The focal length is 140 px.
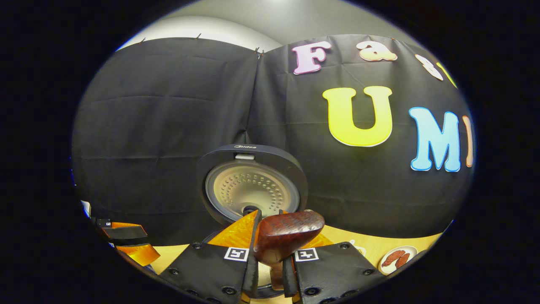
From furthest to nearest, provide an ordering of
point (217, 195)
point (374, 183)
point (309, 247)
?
point (374, 183) → point (217, 195) → point (309, 247)

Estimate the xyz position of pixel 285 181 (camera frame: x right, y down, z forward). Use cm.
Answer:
(2.3, 5.2, 23.1)

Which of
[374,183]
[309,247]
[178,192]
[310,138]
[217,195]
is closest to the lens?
[309,247]

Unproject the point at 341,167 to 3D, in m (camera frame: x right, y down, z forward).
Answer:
(0.304, 0.062, 0.542)

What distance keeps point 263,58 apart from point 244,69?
0.652 feet

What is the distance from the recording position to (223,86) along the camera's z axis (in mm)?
816

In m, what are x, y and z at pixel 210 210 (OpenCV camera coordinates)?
(-0.147, 0.148, 0.273)

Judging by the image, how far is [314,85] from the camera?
0.603 metres

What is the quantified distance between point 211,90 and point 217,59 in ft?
1.322

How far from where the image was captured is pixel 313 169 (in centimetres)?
63.2

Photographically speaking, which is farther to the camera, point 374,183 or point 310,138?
point 310,138

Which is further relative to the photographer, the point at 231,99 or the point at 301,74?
the point at 231,99

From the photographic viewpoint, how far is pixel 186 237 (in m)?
0.697

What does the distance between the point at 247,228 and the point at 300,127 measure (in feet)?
2.084

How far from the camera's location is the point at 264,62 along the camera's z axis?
0.809 metres

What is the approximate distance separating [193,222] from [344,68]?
4.624 feet

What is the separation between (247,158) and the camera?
0.212 m

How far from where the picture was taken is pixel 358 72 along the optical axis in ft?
1.443

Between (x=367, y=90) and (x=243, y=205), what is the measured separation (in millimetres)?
691

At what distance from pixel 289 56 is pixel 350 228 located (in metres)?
1.266

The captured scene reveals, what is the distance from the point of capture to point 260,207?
27.5 centimetres

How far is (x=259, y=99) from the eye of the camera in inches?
31.17

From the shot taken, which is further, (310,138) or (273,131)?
(273,131)
